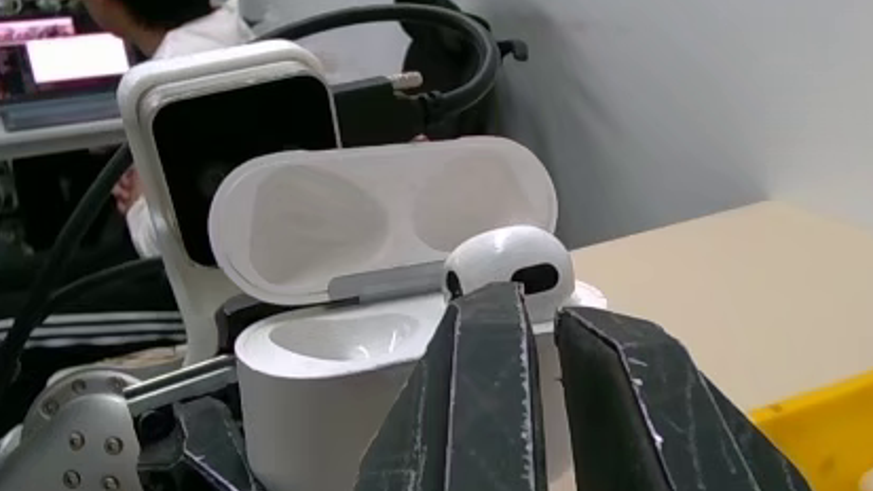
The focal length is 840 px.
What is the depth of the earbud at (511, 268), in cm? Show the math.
Physical size ≈ 2.3 cm
Opposite edges: (453, 252), (573, 285)
Size in the image = √((573 − 453)² + (285 − 252)²) = 124 px
Depth = focal length × physical size ÷ size in the image = 840 × 2.3 ÷ 124 = 15.6 cm
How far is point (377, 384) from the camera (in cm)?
15.0
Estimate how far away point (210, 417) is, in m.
0.188
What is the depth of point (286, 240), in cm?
17.5
